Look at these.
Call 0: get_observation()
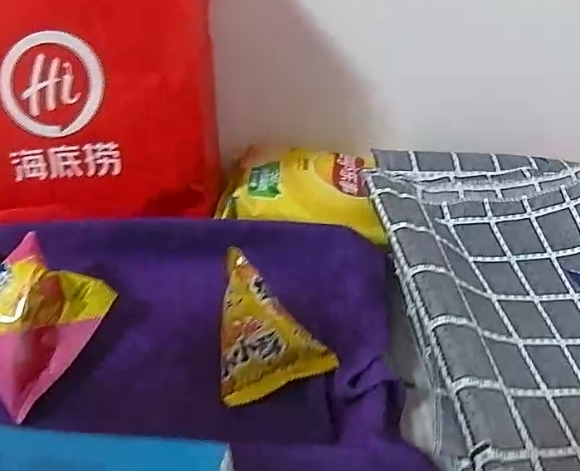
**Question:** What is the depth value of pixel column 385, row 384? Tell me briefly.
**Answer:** That's 25.8 cm.

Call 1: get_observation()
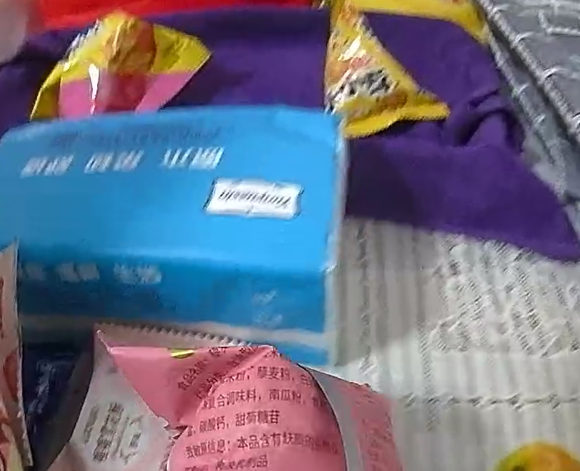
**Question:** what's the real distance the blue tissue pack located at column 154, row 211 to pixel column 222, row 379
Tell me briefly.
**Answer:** Straight line: 7.6 cm.

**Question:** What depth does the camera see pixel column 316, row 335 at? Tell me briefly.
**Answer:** Close to 15.6 cm.

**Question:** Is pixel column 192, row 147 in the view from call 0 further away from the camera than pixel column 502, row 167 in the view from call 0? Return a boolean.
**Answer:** false

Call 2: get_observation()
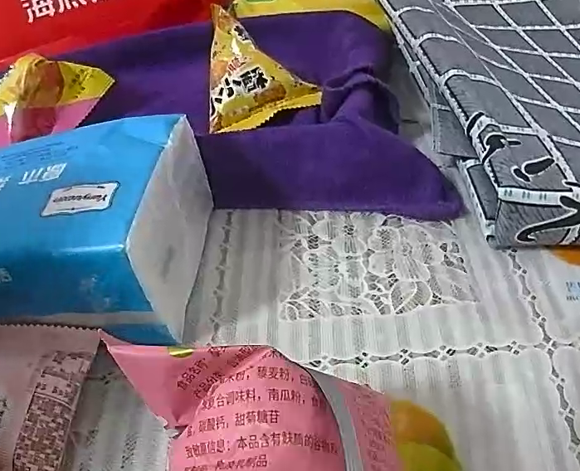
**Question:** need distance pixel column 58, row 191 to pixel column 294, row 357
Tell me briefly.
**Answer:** approx 10.4 cm

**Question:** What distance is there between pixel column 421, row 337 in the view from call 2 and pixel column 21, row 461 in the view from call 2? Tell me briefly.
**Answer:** That's roughly 14.4 cm.

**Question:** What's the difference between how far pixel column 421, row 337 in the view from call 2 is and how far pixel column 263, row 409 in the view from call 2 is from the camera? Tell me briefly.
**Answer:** My estimate is 9.2 cm.

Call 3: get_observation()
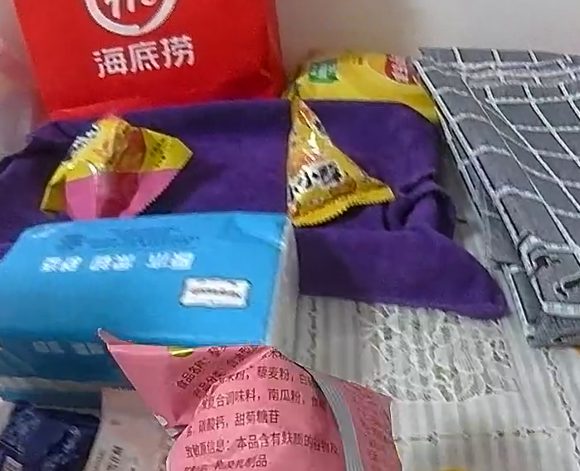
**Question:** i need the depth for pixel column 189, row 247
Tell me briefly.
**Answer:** I'd estimate 22.6 cm.

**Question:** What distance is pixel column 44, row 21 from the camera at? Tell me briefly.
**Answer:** 40.4 cm or so.

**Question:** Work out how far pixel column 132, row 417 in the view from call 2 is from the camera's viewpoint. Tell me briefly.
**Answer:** Estimated at 16.3 cm.

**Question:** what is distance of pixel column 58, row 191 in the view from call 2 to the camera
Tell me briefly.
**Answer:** 17.1 cm from the camera.

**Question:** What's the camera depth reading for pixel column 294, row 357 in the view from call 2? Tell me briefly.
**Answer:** Approximately 17.5 cm.

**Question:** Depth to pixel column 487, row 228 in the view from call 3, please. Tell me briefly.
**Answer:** 29.6 cm or so.

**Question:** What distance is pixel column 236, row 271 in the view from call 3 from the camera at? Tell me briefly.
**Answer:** 21.0 cm from the camera.

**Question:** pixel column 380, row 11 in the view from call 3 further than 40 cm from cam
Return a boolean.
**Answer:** true

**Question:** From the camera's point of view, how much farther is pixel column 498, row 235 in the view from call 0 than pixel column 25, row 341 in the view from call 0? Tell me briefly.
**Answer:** It's 12.2 cm deeper.

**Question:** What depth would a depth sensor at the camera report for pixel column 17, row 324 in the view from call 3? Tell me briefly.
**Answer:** Maybe 20.1 cm.

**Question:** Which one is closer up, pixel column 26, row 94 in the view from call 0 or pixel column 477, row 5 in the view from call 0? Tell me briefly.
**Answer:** That would be pixel column 26, row 94 in the view from call 0.

